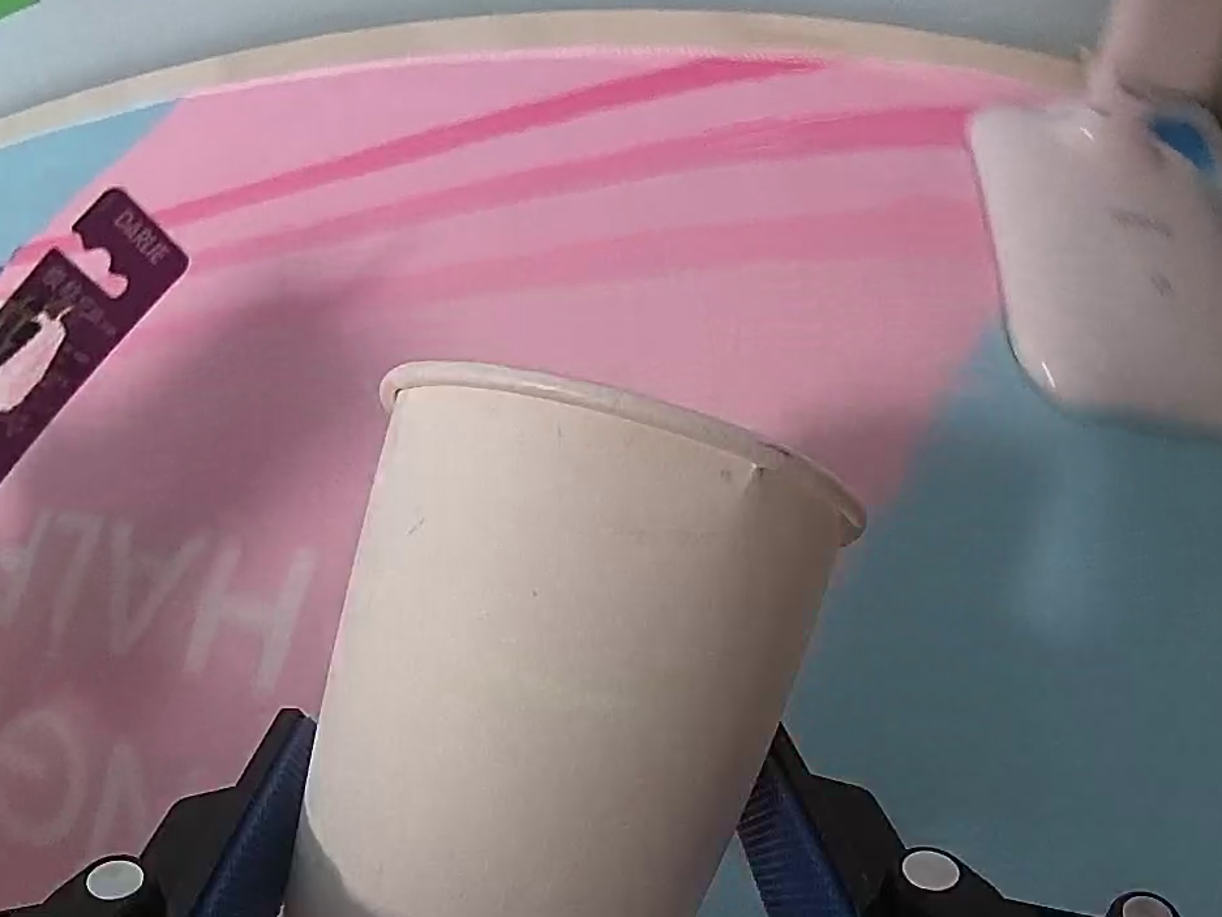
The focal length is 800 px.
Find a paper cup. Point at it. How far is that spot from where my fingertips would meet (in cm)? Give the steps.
Where the fingertips would meet: at (526, 741), depth: about 12.9 cm
Paper cup: at (586, 579), depth: about 7.8 cm
Forward = object depth - fingertip depth = 7.8 - 12.9 = -5.1 cm
Right of the fingertips: about 0.5 cm
Down from the fingertips: about -3.1 cm
Total distance = sqrt(forward^2 + right^2 + down^2) = sqrt((-5.1)^2 + 0.5^2 + (-3.1)^2) = 6.0 cm
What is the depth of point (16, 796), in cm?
22.7
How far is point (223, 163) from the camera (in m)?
0.340
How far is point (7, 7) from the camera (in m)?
0.373
